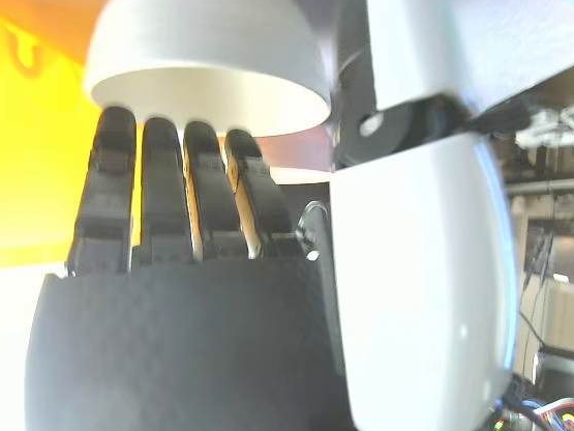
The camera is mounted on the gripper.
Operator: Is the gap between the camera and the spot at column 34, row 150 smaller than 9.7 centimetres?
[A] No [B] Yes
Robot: [A] No
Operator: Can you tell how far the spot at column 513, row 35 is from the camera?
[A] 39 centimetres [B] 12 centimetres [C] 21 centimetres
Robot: [C] 21 centimetres
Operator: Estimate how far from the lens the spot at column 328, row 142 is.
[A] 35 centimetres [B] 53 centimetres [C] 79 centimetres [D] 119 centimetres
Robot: [A] 35 centimetres
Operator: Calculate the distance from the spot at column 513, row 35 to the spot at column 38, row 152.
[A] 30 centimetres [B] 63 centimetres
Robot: [A] 30 centimetres
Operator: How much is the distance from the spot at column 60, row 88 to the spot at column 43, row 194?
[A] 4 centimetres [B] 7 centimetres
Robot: [B] 7 centimetres
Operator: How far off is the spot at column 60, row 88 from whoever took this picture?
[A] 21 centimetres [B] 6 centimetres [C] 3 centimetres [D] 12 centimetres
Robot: [A] 21 centimetres
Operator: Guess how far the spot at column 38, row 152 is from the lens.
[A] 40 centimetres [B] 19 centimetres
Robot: [B] 19 centimetres
